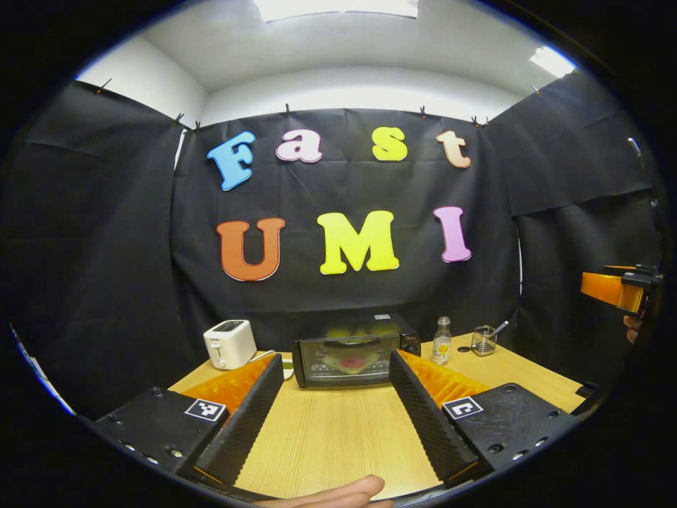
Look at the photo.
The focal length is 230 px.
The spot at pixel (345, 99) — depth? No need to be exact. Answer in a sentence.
Its depth is about 1086 millimeters.
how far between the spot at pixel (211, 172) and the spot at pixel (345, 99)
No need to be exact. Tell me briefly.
~933 millimeters
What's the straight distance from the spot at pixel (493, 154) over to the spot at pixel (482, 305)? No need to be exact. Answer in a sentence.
It comes to 990 millimeters.
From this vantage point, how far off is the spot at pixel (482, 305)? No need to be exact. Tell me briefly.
958 millimeters or so.
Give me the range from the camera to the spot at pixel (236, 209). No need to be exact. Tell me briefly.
Close to 951 millimeters.
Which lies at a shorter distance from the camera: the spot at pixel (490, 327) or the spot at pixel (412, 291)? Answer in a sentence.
It looks like the spot at pixel (490, 327) is nearer.
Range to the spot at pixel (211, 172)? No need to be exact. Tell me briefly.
Looks like 949 millimeters.
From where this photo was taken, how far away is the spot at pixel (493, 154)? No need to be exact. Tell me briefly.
Estimated at 975 millimeters.
